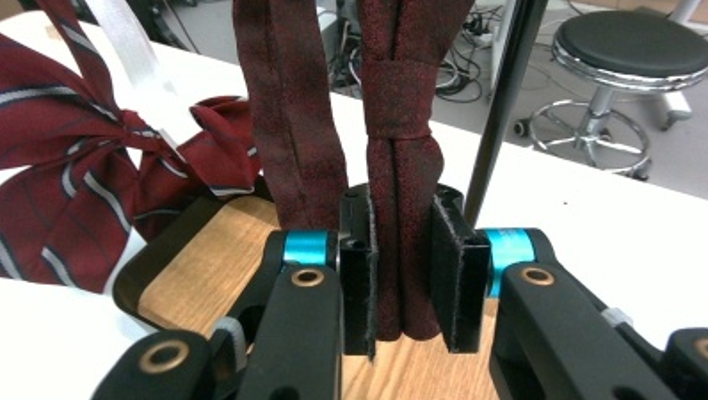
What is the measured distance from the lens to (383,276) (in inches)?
3.39

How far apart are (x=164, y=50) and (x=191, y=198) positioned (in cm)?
29.9

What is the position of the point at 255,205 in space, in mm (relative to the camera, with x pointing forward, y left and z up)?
(241, 61, -3)

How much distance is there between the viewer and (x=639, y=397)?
0.04 meters

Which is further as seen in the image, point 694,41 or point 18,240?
point 694,41

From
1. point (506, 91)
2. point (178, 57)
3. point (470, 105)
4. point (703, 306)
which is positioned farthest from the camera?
point (470, 105)

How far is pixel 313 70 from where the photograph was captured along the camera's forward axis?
4.16 inches

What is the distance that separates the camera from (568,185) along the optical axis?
0.938 feet

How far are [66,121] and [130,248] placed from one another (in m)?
0.10

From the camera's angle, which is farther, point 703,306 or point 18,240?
point 703,306

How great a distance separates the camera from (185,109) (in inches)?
5.94

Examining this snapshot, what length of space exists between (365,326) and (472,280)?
2.3 cm

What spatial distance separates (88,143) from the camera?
160 millimetres

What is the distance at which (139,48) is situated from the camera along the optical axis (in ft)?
0.44

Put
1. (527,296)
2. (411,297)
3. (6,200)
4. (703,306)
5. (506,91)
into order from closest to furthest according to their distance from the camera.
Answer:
(527,296) → (411,297) → (506,91) → (6,200) → (703,306)

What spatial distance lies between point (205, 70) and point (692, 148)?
148.6cm

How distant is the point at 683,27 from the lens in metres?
0.88

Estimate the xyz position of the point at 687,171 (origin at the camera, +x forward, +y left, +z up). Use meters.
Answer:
(1.154, -1.012, 0.086)

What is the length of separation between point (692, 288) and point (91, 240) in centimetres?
31.5

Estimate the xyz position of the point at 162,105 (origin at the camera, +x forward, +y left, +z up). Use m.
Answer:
(0.147, 0.072, 0.036)

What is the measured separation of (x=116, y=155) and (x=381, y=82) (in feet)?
0.49

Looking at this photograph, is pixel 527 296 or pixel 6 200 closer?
pixel 527 296

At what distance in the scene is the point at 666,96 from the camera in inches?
51.42
